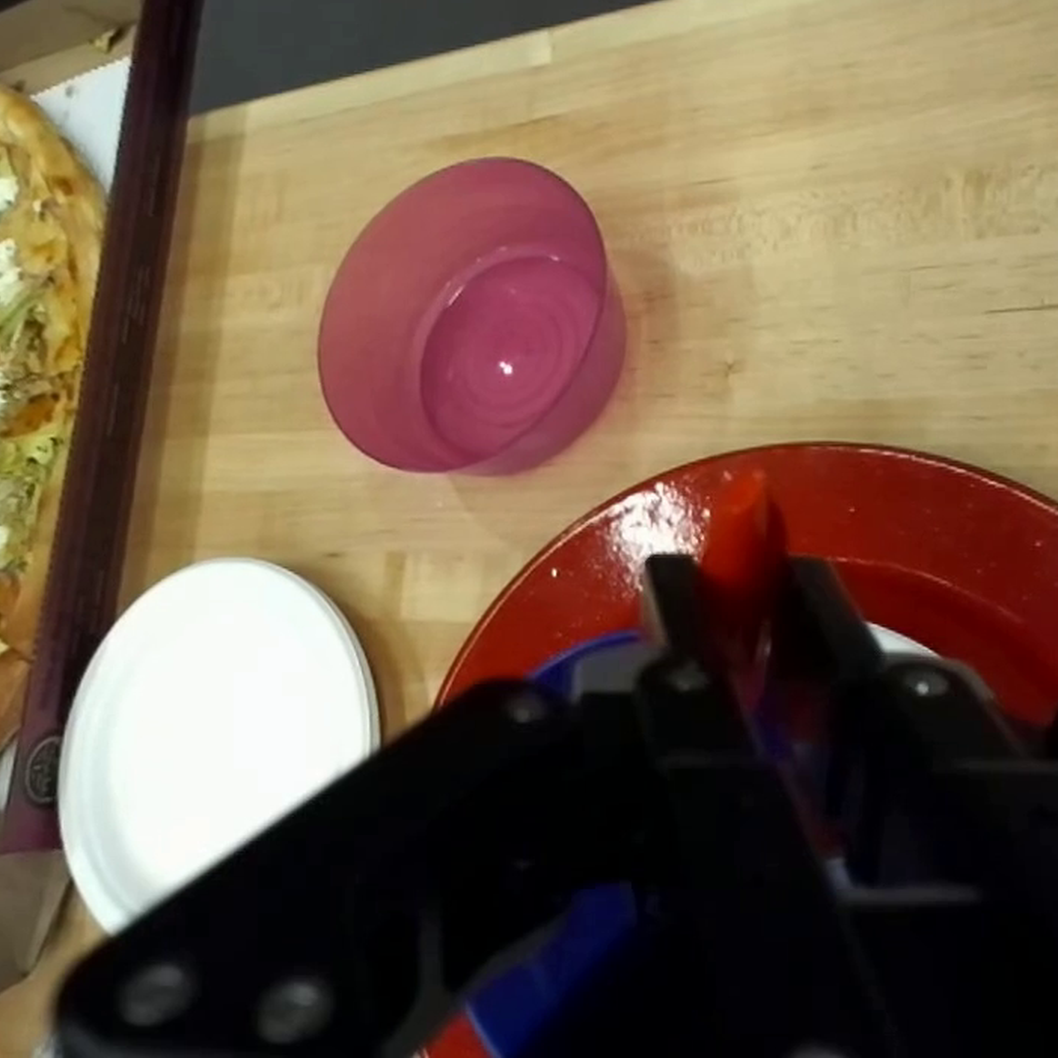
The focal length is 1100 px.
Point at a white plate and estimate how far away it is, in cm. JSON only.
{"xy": [222, 709], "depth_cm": 45.0}
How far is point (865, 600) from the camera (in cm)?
33.4
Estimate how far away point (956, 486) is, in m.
0.319
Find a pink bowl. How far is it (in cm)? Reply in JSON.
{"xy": [469, 324], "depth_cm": 43.8}
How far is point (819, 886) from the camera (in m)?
0.088
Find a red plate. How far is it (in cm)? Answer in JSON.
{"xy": [978, 565], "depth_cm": 31.6}
